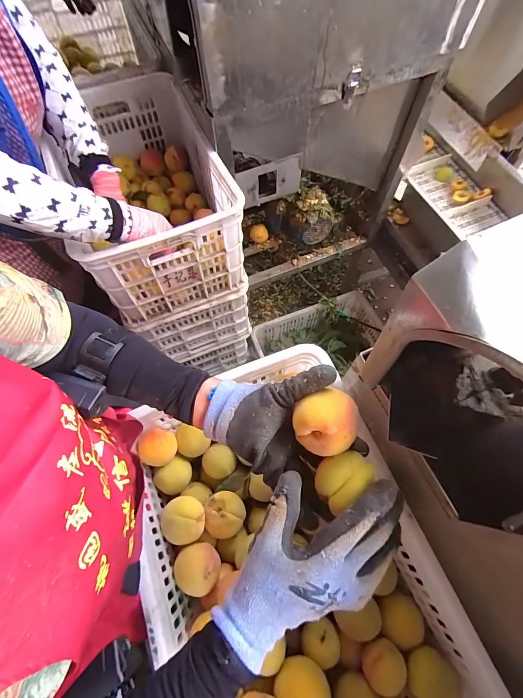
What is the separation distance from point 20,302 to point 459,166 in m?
1.68

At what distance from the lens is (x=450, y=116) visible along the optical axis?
135.7 centimetres

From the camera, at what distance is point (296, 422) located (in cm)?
32.1

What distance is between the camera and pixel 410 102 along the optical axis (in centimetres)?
84.4

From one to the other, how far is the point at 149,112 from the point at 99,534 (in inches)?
39.33

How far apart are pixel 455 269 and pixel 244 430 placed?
0.23m

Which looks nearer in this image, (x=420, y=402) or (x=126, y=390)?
(x=126, y=390)

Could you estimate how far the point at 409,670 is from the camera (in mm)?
449

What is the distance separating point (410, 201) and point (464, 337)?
119.4cm

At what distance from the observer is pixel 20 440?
0.22 metres

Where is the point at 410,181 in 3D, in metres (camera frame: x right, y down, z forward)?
(0.533, -0.597, 1.157)

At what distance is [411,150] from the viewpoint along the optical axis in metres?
1.47

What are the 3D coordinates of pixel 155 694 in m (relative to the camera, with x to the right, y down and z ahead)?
(-0.085, 0.275, 0.258)

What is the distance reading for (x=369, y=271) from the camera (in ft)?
5.78

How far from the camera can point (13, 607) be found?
19.4 centimetres

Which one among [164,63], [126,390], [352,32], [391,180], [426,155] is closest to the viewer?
[126,390]

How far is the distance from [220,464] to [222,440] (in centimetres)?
24.0

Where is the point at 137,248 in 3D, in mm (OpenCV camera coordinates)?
(-237, -190, 617)

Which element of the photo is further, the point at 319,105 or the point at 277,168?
the point at 277,168

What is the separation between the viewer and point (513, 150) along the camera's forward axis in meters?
1.23

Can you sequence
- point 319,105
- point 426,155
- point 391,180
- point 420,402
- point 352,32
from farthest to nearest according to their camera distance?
point 426,155 → point 391,180 → point 319,105 → point 352,32 → point 420,402

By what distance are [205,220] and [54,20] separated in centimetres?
100.6

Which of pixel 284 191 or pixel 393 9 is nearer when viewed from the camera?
pixel 393 9
